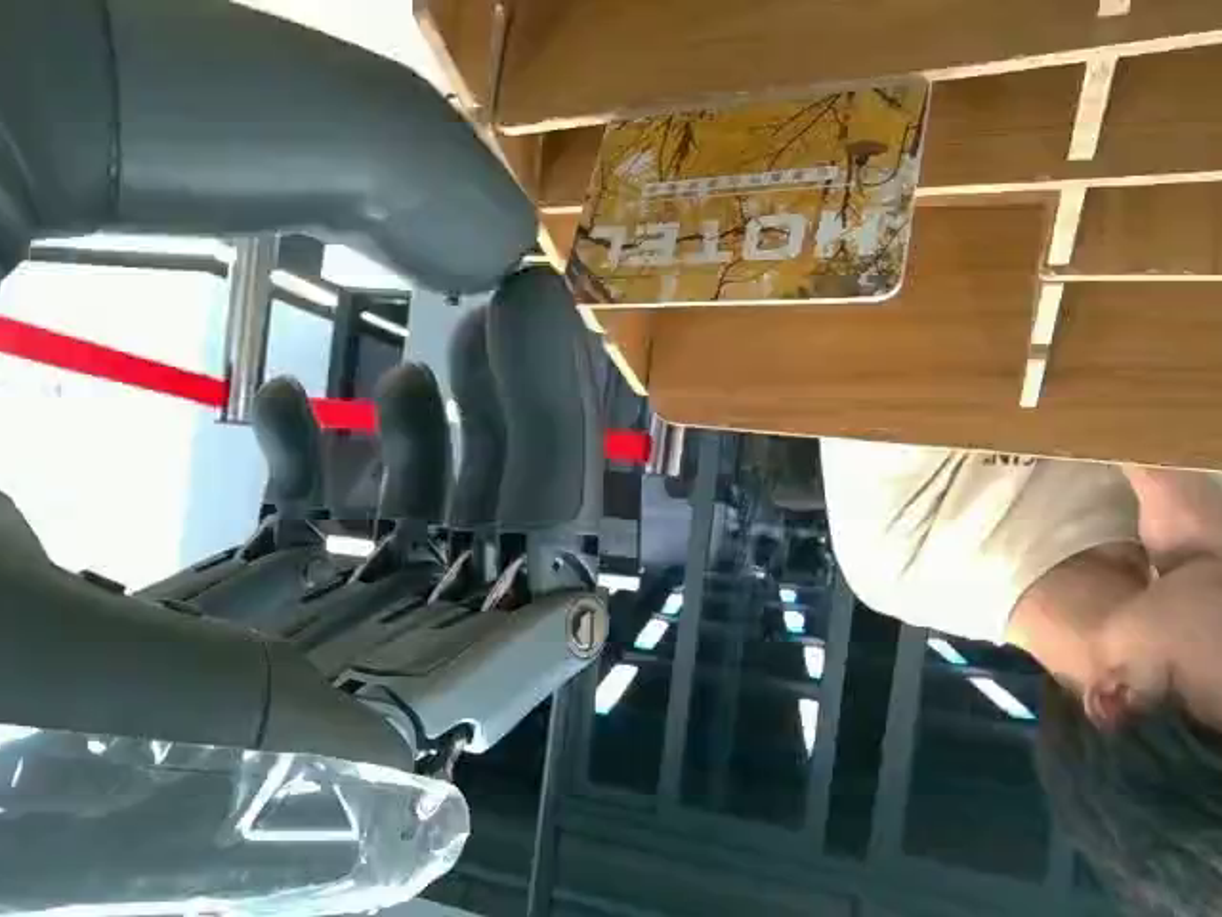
* **the yellow patterned card seen at (x=753, y=195) real width:** 0.052 meters
* **deeper of the yellow patterned card seen at (x=753, y=195) and the red barrier tape seen at (x=4, y=335):** the red barrier tape
